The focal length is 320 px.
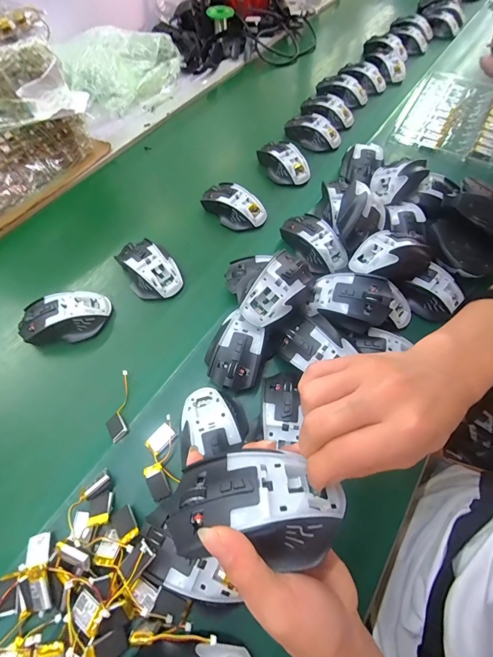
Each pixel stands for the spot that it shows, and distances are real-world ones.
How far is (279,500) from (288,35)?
115.6 centimetres

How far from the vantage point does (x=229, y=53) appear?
2.747 feet

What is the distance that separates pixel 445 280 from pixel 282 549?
401 millimetres

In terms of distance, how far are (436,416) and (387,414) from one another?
1.38 inches

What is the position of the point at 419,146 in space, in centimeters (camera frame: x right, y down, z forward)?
(33.6, -35.3, 62.9)

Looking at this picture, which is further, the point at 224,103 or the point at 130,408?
the point at 224,103

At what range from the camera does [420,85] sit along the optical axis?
2.532 ft

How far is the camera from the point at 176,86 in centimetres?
77.2

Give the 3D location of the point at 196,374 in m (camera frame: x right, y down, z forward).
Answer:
(-0.063, 0.058, 0.413)

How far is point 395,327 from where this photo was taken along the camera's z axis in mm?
429

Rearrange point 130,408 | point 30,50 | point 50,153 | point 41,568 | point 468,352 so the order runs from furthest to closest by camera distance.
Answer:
point 50,153 → point 30,50 → point 130,408 → point 41,568 → point 468,352

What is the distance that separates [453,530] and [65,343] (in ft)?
1.754

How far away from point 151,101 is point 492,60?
0.650m

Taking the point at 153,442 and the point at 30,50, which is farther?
the point at 30,50

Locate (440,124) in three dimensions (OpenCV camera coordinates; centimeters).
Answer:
(39.8, -41.9, 66.5)

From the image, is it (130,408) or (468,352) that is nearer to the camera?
(468,352)

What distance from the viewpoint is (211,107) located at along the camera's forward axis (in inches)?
35.08

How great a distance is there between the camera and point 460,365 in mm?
233

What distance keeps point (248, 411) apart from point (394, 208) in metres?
0.387

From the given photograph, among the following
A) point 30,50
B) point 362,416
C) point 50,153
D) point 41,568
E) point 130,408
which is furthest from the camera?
point 50,153

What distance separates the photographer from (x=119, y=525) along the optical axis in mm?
324

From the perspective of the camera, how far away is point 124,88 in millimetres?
696

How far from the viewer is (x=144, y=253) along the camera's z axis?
0.470 metres
